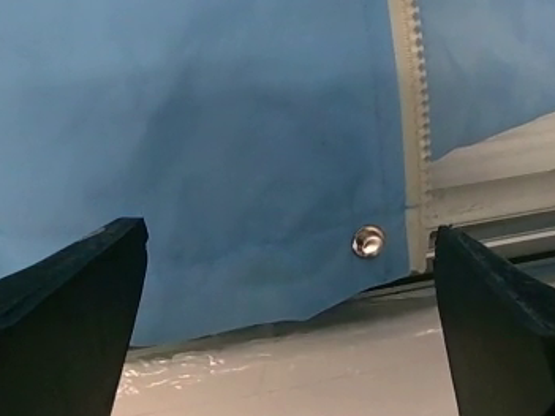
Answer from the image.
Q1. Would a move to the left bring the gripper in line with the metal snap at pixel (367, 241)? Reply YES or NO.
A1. NO

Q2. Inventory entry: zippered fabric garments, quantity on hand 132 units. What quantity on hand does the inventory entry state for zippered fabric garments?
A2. The inventory entry states a quantity on hand of 132 units.

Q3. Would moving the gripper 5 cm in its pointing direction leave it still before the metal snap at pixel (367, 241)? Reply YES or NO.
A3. NO

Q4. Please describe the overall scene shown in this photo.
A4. A piece of blue fabric with a zipper along one edge and a round metal snap near its lower corner lies over a pale surface. Two dark gripper fingers extend into view from the lower left and lower right. Shiny, wrinkled material is visible on the pale surface below the fabric.

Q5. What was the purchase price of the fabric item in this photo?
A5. The purchase price cannot be determined from the photo.

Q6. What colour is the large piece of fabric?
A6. The large piece of fabric is blue.

